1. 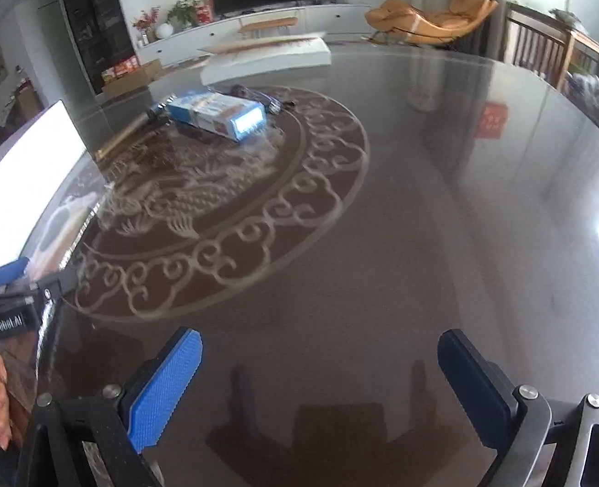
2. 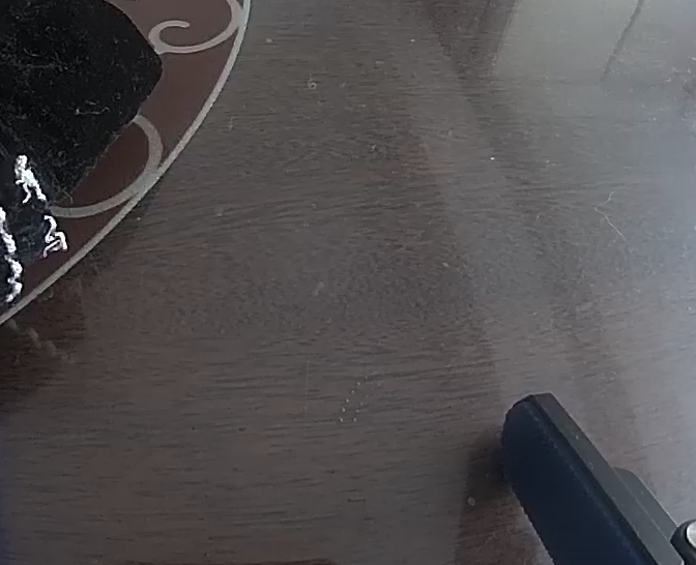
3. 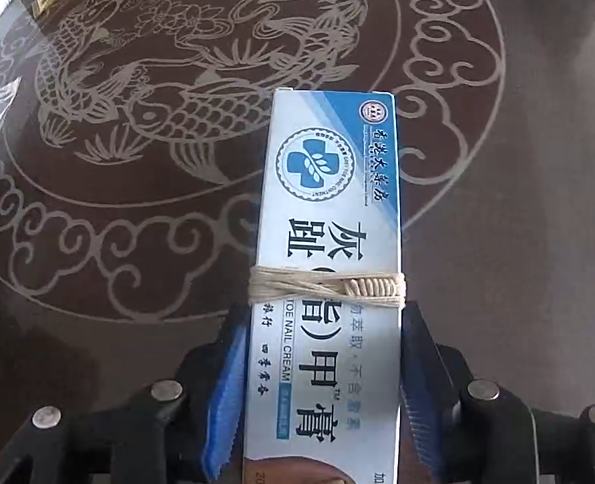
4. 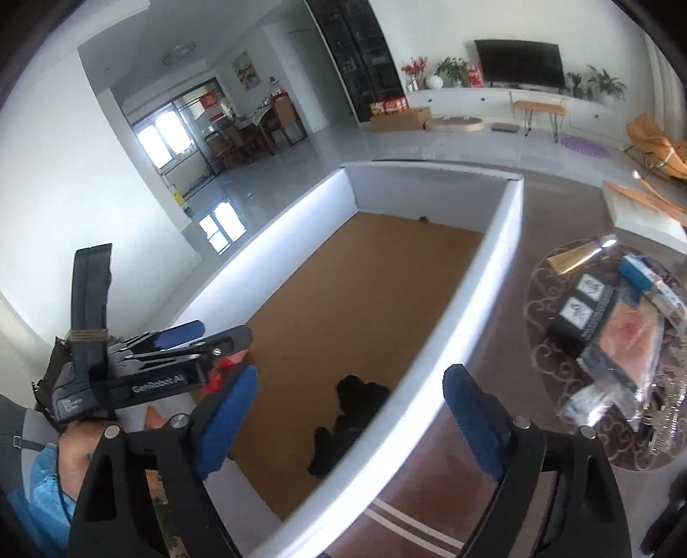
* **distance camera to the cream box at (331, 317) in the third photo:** 10.5 centimetres
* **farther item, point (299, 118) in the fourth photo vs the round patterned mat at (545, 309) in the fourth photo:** point (299, 118) in the fourth photo
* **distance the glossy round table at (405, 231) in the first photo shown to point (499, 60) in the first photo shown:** 239.0 centimetres
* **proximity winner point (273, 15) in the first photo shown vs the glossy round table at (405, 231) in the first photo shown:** the glossy round table at (405, 231) in the first photo shown
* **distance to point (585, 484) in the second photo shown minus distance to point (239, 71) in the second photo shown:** -7.1 centimetres
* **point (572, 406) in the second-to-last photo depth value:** 11.4 centimetres
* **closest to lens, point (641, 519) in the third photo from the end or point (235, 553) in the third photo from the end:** point (641, 519) in the third photo from the end
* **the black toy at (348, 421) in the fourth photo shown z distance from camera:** 21.9 centimetres
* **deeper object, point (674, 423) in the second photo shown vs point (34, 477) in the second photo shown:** point (674, 423) in the second photo shown
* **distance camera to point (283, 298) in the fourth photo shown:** 37.0 centimetres
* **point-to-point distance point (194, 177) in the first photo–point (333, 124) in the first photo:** 13.4 centimetres
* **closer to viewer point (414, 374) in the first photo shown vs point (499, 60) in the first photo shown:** point (414, 374) in the first photo shown
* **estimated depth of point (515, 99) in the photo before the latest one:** 16.0 centimetres
